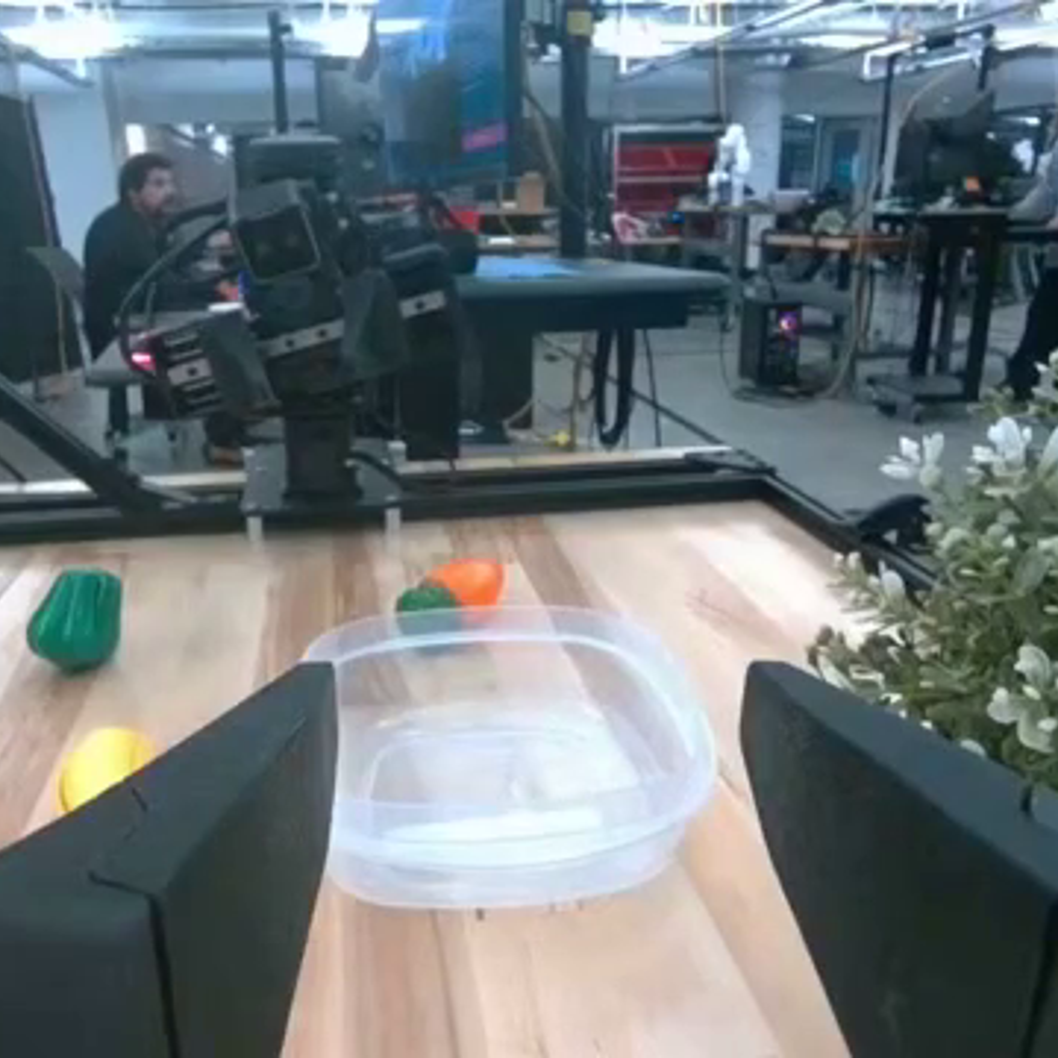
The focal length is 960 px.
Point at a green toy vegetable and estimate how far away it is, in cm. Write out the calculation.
Location: (74, 630)
Endpoints: (73, 571), (73, 671)
Span in pixels = 671 − 571 = 100 px
Real span ≈ 5.5 cm
Depth = focal length × real span / span in pixels = 960 × 5.5 / 100 = 52.8 cm
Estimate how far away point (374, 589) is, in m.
0.635
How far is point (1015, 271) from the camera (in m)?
4.441
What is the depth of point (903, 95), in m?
4.654
